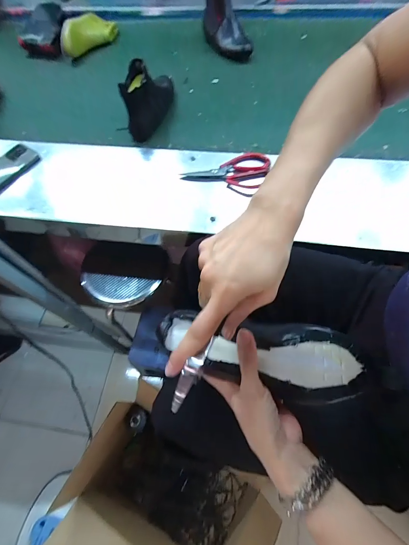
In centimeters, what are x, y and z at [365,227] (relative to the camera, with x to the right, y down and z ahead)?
(40.9, -11.4, 67.2)

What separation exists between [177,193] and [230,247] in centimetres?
42.1

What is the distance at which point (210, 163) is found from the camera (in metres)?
0.61

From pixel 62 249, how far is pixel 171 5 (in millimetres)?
982

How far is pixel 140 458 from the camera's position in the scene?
0.97 metres

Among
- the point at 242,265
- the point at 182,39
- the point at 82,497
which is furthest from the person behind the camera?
the point at 182,39

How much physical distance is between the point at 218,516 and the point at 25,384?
98.0cm

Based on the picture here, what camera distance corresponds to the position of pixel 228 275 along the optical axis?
219 millimetres

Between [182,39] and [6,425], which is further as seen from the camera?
[6,425]

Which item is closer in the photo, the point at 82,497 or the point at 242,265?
the point at 242,265

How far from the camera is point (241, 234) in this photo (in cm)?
23.3

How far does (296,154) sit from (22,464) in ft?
4.59

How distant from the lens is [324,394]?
0.28 m

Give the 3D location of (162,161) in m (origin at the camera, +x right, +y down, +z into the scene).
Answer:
(-0.104, -0.275, 0.655)

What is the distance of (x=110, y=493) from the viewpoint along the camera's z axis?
2.858 ft

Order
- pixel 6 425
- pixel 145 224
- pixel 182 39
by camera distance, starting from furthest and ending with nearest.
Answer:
1. pixel 6 425
2. pixel 182 39
3. pixel 145 224

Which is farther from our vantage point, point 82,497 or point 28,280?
point 82,497

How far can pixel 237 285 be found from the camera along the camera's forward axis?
0.718 ft

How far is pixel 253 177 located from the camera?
57.6 centimetres

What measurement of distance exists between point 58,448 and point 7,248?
3.040ft

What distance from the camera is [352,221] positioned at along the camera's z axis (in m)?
0.67

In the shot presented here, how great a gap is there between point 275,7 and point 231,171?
2.859ft

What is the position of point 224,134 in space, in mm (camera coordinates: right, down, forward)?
(60, -427, 816)
